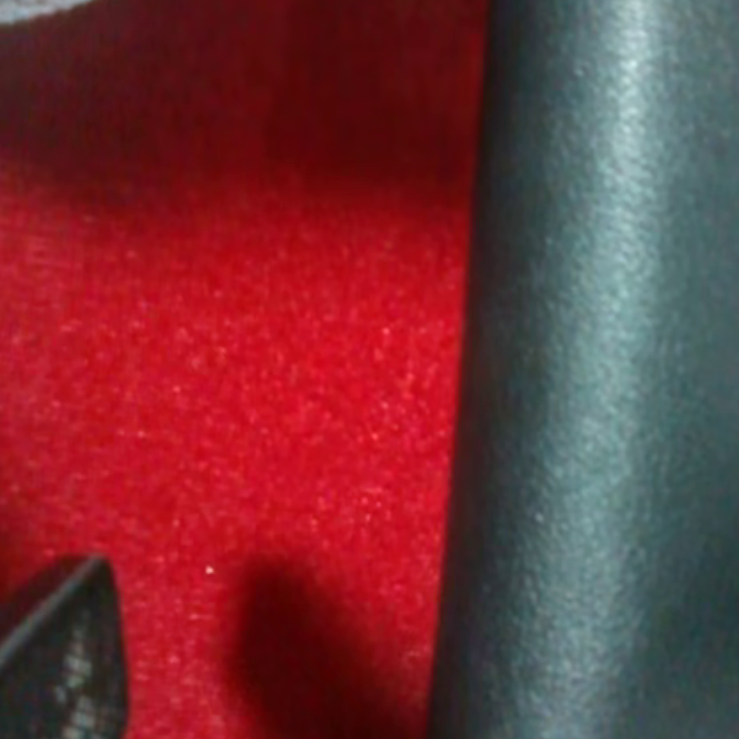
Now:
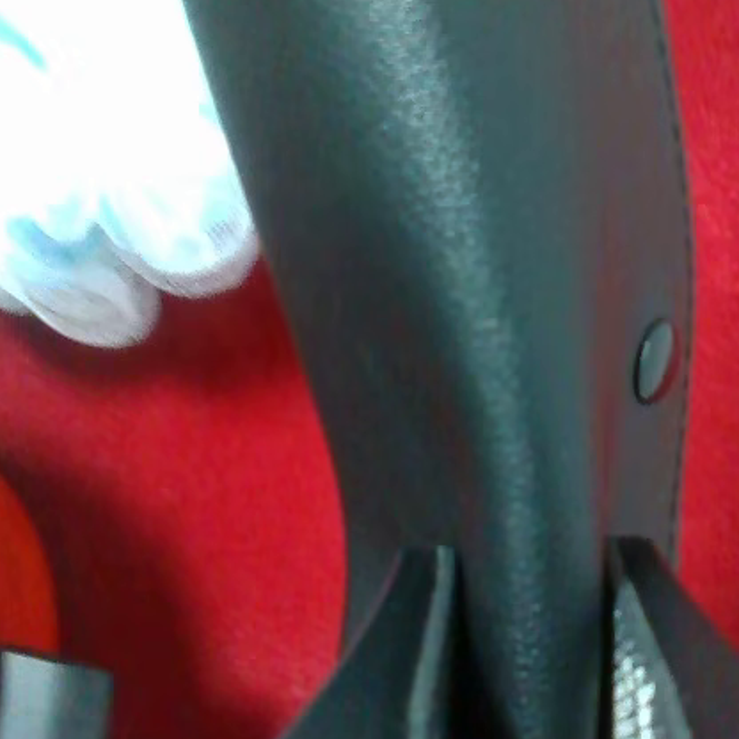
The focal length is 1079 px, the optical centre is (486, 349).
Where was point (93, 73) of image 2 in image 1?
out of view
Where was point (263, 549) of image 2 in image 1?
[193, 534]
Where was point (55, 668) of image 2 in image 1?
out of view
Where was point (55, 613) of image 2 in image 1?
out of view
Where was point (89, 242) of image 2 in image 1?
out of view
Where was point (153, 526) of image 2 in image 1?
out of view
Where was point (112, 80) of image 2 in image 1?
out of view
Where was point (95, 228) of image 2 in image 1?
out of view
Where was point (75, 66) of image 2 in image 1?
out of view
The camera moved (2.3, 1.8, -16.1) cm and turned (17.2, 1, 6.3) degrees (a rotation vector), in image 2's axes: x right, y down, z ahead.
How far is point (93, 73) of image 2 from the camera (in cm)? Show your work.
Same point in image 1: out of view, so can't triangulate
Depth by eye ≈ 21.9 cm
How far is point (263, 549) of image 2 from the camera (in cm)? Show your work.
Same point in image 1: (193, 534)
Lens distortion: small
With the camera's turn undone = (193, 534) rotated by (-17.2, -1, -6.3) degrees = (183, 936)
Shift in y = 936 − 549 = 387 px
Pixels from centre = 936 − 349 = 587 px
Depth = (focal length × move down − pixels from centre × move ahead) ÷ shift = (1079 × 1.8 − 587 × (-16.1)) ÷ 387 = (1942.2 − (-9450.7)) ÷ 387 = 11392.9 ÷ 387 = 29.4 cm
